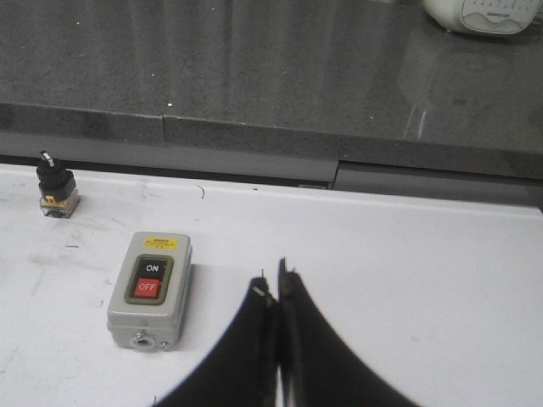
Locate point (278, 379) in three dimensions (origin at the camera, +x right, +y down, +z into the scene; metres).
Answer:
(0.003, 0.047, 0.107)

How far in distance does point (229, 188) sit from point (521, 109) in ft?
1.43

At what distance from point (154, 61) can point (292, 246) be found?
1.123 feet

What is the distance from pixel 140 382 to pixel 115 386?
1.9cm

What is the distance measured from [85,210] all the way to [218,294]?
197 millimetres

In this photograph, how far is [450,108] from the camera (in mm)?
590

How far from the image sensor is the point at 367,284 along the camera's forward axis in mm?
451

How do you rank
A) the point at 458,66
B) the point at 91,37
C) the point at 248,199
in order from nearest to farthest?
1. the point at 248,199
2. the point at 91,37
3. the point at 458,66

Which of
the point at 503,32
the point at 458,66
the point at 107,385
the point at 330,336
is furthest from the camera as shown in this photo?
the point at 503,32

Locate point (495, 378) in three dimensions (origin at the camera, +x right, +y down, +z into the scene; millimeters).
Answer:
(205, 168, 382)

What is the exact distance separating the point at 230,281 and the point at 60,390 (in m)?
0.17

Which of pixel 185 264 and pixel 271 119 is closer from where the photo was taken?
pixel 185 264

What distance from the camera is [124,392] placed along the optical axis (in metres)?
0.34

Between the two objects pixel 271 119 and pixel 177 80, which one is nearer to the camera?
pixel 271 119

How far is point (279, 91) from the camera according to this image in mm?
575

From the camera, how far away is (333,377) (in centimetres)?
6.8

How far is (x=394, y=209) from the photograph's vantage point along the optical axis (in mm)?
555

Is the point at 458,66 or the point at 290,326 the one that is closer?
the point at 290,326

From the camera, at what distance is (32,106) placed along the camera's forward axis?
1.591 feet

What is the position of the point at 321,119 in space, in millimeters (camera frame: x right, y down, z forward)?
(66, -93, 527)

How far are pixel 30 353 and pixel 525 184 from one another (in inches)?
23.86

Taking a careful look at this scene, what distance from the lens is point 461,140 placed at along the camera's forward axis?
521mm

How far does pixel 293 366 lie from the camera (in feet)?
0.24
